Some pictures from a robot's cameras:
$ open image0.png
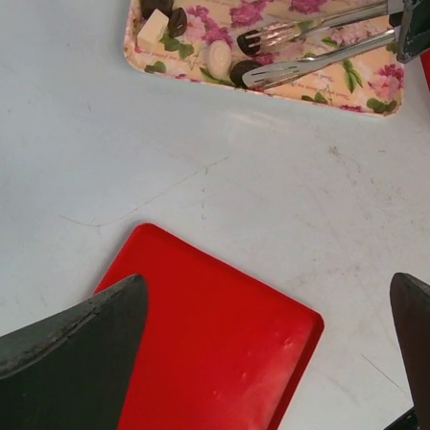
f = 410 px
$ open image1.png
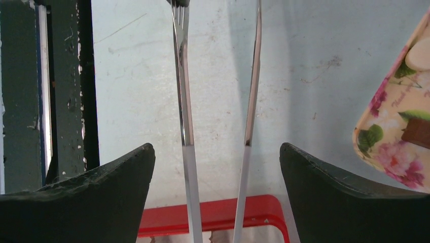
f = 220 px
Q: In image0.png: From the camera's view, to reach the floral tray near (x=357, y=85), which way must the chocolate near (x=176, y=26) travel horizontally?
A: Right.
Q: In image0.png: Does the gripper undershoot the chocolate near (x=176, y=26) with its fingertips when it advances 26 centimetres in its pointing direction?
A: Yes.
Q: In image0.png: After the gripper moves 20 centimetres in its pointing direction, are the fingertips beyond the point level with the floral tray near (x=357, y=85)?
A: No.
